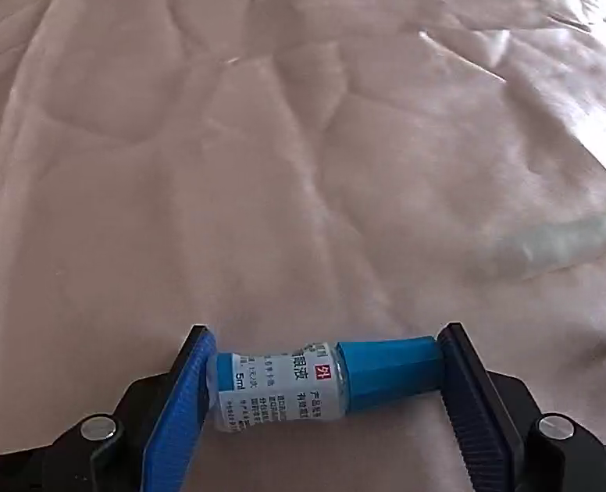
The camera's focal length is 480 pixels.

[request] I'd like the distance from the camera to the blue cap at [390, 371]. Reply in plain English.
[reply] The distance from the camera to the blue cap at [390, 371] comes out to 10.8 centimetres.
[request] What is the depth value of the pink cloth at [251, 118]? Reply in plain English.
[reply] From where the picture was taken, the pink cloth at [251, 118] is about 17.3 centimetres away.
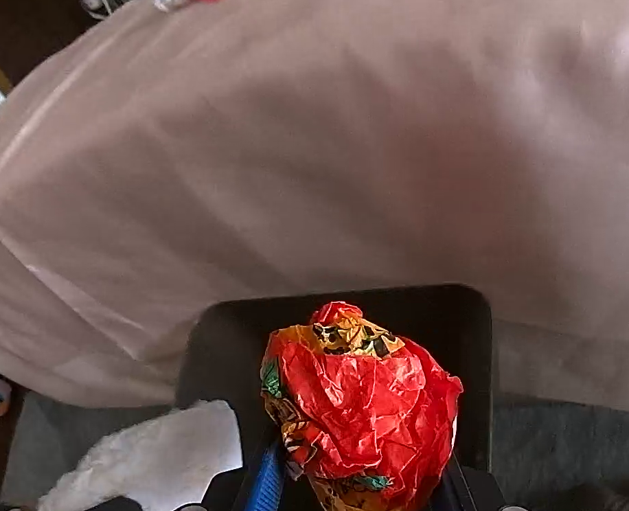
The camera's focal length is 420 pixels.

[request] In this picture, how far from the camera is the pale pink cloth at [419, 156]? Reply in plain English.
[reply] Along the camera's viewing axis, the pale pink cloth at [419, 156] is 14.0 centimetres out.
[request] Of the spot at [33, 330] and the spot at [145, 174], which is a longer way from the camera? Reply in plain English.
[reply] Ranking the spot at [33, 330] and the spot at [145, 174] by depth, the farther comes out as the spot at [33, 330].
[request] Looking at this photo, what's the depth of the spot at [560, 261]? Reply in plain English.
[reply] From the lens, the spot at [560, 261] is about 15.9 centimetres away.
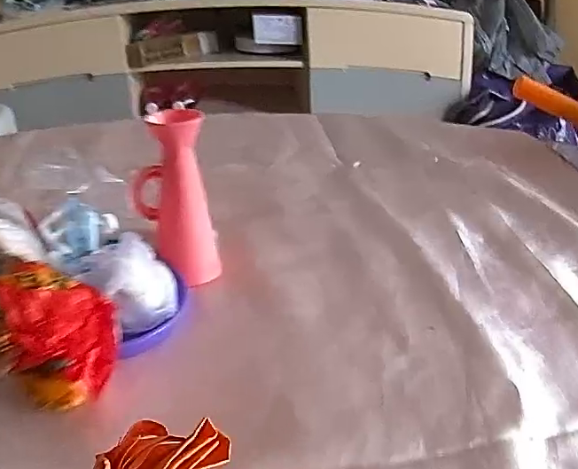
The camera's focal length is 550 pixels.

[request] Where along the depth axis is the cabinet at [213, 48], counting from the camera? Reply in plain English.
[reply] In camera coordinates, the cabinet at [213, 48] has a depth of 161.2 centimetres.
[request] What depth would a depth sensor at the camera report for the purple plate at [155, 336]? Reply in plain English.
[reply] Along the camera's viewing axis, the purple plate at [155, 336] is 23.3 centimetres out.
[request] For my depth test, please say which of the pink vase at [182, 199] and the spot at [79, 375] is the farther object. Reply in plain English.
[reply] Between the spot at [79, 375] and the pink vase at [182, 199], the one that lies farther from the camera is the pink vase at [182, 199].
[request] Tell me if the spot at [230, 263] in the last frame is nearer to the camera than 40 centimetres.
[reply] yes
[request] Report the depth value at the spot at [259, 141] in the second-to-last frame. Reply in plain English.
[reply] The camera sees the spot at [259, 141] in the second-to-last frame at a depth of 15.0 centimetres.
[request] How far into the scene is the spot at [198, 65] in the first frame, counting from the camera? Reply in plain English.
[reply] From the lens, the spot at [198, 65] in the first frame is about 18.9 centimetres away.
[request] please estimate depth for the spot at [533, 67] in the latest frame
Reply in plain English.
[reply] The spot at [533, 67] in the latest frame appears at a camera distance of 153.8 centimetres.
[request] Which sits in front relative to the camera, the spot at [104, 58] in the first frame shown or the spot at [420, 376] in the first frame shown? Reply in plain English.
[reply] Of the spot at [104, 58] in the first frame shown and the spot at [420, 376] in the first frame shown, the lower depth value goes to the spot at [420, 376] in the first frame shown.
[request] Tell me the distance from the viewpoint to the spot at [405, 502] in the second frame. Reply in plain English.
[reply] By my estimate, the spot at [405, 502] in the second frame is 8.6 centimetres from the camera.
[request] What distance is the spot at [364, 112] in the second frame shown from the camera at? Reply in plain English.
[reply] By my estimate, the spot at [364, 112] in the second frame shown is 13.1 centimetres from the camera.
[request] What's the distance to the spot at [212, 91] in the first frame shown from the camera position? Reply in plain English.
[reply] The camera is separated from the spot at [212, 91] in the first frame shown by 18.1 centimetres.
